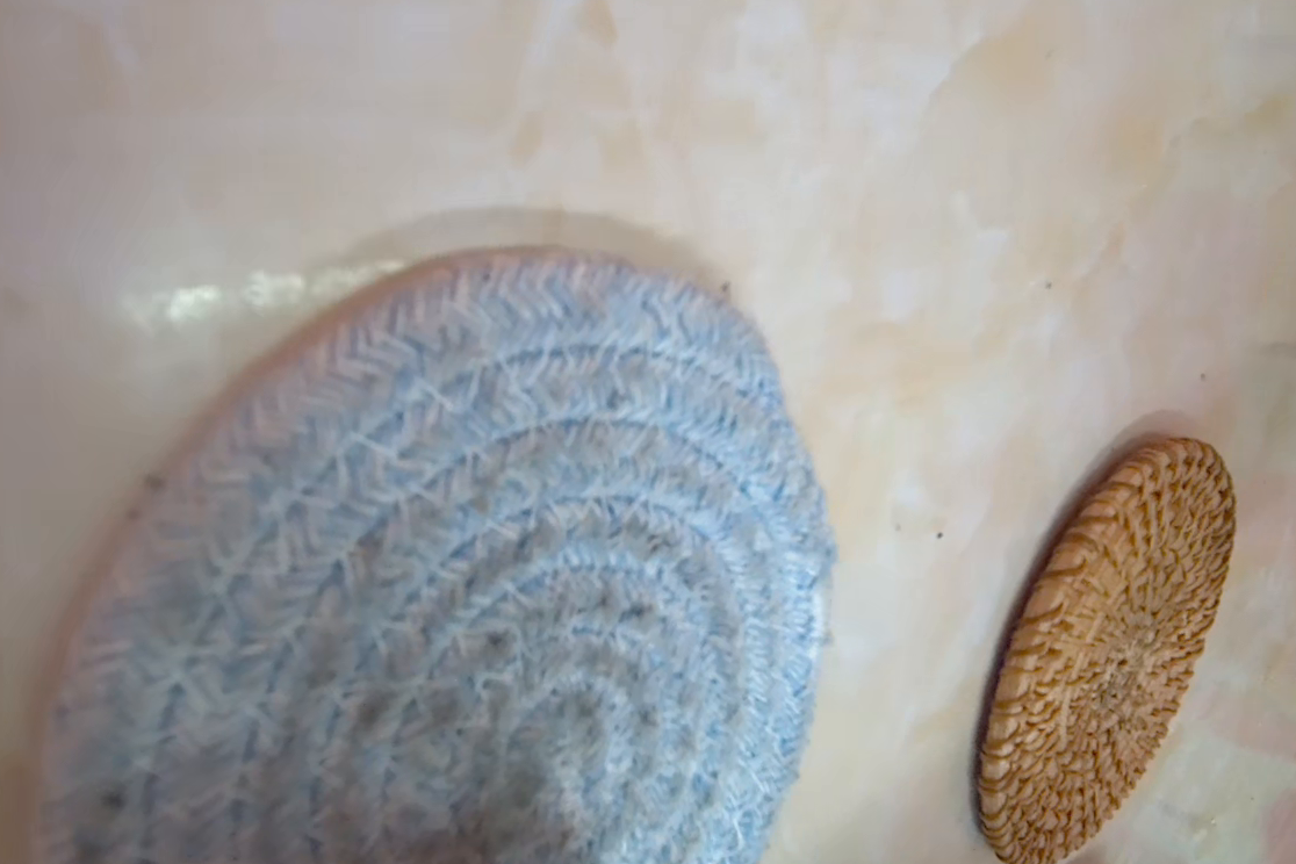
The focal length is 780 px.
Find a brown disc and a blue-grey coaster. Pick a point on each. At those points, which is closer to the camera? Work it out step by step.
Brown disc: at (1107, 636), depth: about 18.5 cm
Blue-grey coaster: at (448, 641), depth: about 8.5 cm
Depths: 8.5 < 18.5
Closer: blue-grey coaster
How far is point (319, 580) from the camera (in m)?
0.076
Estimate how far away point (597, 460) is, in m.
0.089
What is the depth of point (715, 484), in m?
0.101
